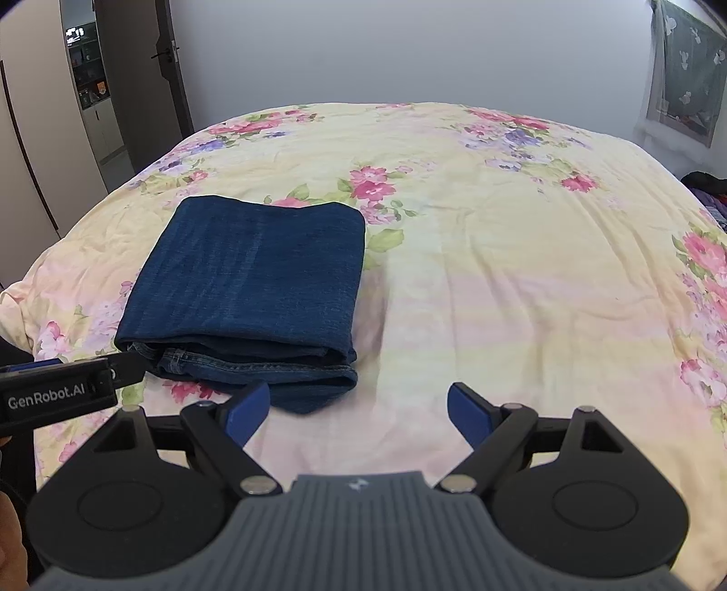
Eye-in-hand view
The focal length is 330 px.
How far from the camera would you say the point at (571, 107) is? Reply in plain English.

Roughly 160.4 centimeters.

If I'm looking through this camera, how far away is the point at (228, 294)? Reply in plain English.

About 27.2 centimeters.

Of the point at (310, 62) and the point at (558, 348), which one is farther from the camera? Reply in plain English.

The point at (310, 62) is deeper.

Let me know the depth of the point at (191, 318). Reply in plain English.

Somewhere near 25.2 centimeters.

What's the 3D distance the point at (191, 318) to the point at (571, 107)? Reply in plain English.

It comes to 239.5 centimeters.

